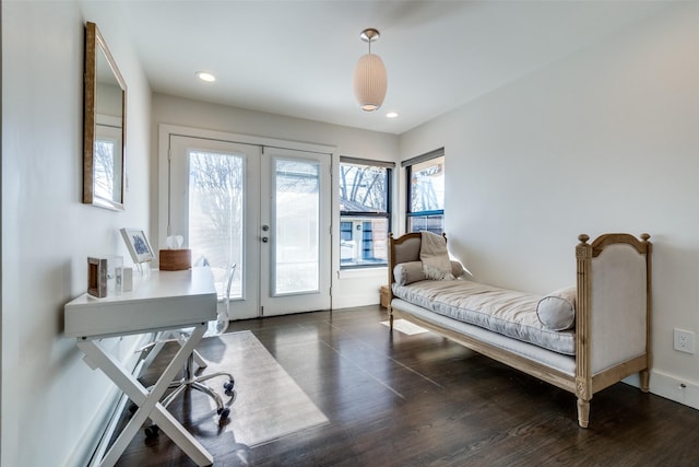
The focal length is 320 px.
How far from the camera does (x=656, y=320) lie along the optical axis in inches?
79.8

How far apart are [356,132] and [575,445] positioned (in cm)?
379

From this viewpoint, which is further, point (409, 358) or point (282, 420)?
point (409, 358)

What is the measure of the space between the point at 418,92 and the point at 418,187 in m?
1.44

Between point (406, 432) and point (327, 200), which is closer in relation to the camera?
point (406, 432)

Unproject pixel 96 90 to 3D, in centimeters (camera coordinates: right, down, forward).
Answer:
(-116, -66, 148)

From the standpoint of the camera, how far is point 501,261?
10.2 feet

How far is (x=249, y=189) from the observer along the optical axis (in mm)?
3643

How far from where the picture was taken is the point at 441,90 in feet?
10.4

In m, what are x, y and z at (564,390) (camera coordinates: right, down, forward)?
(1.38, 1.01, 2.07)

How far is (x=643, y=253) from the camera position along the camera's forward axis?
2020 millimetres

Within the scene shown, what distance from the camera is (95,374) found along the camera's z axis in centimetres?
159

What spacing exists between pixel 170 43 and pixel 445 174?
291 centimetres

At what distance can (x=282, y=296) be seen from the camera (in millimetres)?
3838

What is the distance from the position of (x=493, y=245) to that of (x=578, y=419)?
172 cm

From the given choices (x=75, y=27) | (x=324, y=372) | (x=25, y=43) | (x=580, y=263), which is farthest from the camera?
(x=324, y=372)

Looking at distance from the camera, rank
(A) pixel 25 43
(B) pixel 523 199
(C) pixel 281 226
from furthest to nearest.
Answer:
(C) pixel 281 226, (B) pixel 523 199, (A) pixel 25 43

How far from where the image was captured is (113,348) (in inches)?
71.6

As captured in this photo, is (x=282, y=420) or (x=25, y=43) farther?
(x=282, y=420)

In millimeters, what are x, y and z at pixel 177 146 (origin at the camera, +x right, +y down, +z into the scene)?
(-1778, -903, 3332)

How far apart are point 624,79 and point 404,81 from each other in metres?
1.60

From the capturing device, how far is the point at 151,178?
322cm

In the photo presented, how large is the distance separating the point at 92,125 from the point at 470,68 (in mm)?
2694
